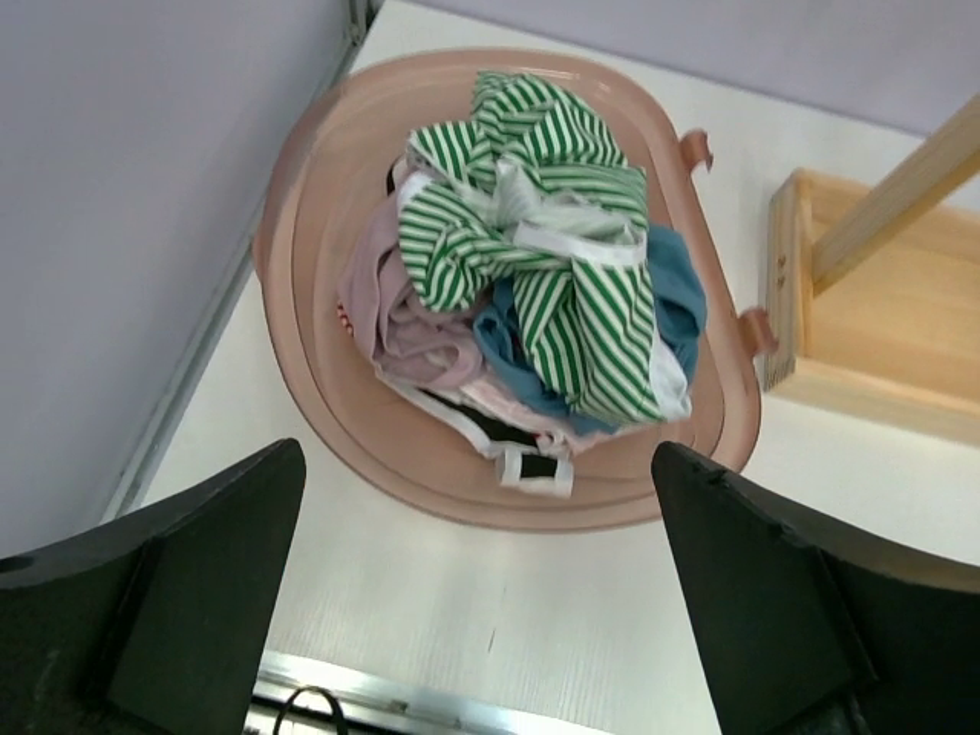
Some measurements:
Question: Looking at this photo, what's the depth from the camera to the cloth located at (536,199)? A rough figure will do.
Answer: 40 centimetres

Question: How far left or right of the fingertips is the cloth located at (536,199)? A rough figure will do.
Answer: 3 centimetres to the right

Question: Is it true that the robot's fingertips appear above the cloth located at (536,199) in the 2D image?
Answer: no

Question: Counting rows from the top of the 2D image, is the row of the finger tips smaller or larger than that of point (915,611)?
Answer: smaller

